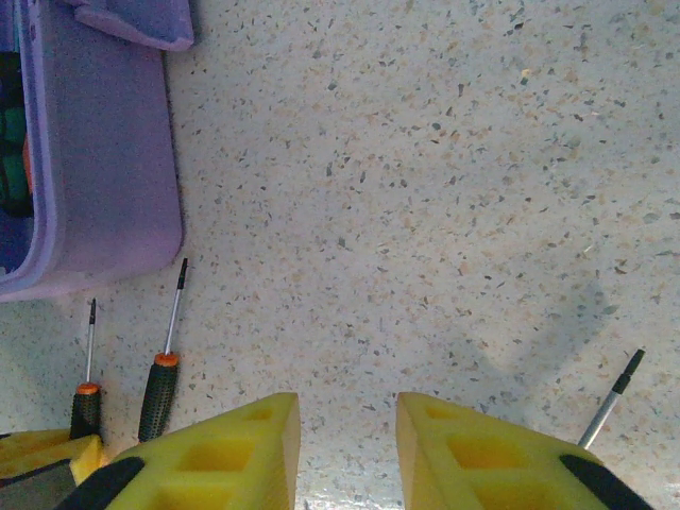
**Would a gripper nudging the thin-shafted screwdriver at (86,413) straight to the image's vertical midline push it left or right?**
Right

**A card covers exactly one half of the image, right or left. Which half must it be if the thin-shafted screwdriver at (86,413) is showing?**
Right

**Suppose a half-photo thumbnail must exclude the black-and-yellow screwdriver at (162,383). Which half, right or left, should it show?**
Right

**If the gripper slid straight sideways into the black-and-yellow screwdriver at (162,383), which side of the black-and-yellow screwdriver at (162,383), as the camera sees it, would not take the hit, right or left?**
Left

